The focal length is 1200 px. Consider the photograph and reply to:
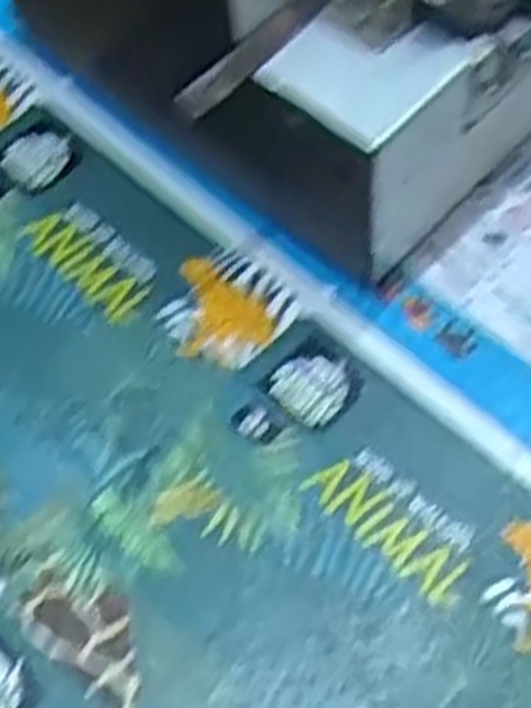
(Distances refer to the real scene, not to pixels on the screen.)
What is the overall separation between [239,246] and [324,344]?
51 millimetres

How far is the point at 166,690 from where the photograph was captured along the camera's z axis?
0.356 meters

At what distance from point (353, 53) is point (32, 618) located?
199 millimetres

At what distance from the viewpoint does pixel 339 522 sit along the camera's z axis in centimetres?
37.7

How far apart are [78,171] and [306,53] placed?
12.7 centimetres

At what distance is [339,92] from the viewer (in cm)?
35.9

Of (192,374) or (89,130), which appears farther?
(89,130)

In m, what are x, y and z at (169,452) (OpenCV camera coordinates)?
(-0.031, 0.032, 0.393)

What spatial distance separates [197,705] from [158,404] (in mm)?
100

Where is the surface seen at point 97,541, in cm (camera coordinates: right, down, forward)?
(-5.3, 5.9, 37.9)

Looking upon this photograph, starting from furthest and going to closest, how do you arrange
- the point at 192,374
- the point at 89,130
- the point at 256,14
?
the point at 89,130, the point at 192,374, the point at 256,14

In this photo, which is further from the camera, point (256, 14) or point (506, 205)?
point (506, 205)

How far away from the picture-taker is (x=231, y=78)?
0.360 m

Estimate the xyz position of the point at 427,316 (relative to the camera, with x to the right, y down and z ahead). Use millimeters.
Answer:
(55, -13, 413)

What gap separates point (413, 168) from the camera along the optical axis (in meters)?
0.387

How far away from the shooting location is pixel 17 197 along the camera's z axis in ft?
1.474

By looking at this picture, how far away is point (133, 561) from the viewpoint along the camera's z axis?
37.3cm

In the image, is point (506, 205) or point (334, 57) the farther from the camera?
point (506, 205)

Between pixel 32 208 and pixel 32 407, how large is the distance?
0.272 ft

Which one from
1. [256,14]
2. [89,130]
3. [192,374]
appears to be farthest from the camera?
[89,130]

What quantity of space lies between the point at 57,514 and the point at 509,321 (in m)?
0.164

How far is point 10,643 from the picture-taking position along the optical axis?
367 mm

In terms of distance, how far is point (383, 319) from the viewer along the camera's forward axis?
1.361ft
